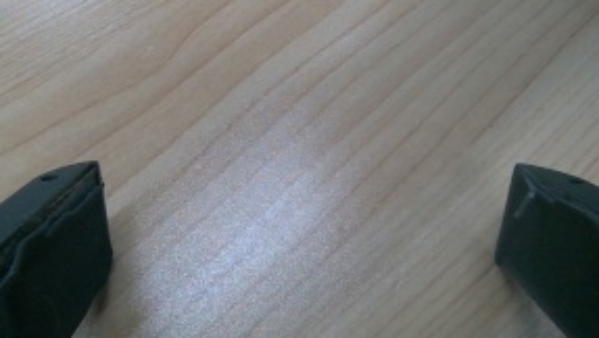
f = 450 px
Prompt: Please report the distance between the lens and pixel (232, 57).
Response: 4.9 inches.

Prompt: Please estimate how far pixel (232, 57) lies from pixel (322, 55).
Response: 1.0 inches.

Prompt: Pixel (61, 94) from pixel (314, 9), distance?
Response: 2.9 inches.

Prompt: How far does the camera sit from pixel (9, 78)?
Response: 4.6 inches.

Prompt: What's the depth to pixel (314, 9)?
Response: 5.3 inches.

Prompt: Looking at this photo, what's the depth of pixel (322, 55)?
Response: 5.0 inches.

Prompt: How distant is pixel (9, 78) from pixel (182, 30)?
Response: 1.9 inches.

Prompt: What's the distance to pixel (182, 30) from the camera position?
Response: 5.0 inches.

